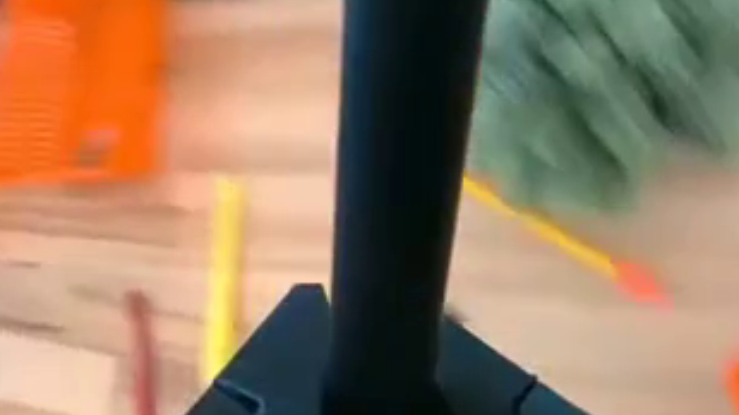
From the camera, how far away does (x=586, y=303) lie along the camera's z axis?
37.3cm

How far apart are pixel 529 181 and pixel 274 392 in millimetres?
246

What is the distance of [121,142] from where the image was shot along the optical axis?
0.46 m

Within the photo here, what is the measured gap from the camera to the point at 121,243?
1.610 ft

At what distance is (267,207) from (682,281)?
0.22 metres

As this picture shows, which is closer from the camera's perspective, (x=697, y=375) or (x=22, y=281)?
(x=697, y=375)

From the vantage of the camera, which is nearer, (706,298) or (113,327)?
(706,298)

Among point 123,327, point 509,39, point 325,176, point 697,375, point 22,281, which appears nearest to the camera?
point 509,39

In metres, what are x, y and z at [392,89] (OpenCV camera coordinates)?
(0.002, -0.009, 0.059)

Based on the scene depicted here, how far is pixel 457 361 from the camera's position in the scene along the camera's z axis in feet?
0.27

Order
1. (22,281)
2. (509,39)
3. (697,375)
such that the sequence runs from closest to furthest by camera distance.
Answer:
(509,39) < (697,375) < (22,281)

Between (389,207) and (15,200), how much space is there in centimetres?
53.9

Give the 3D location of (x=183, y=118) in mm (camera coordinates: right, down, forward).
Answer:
(-121, -57, 493)

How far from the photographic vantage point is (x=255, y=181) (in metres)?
0.46

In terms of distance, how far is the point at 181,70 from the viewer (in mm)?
502

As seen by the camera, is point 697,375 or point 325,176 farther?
point 325,176

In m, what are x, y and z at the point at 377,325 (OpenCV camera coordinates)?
(0.001, 0.010, 0.069)

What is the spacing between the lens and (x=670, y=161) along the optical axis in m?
0.37

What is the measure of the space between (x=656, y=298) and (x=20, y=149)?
0.40 meters

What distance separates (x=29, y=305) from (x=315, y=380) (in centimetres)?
49.3

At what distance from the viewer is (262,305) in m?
0.44

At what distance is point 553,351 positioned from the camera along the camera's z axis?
37.4cm

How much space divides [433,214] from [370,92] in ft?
0.04
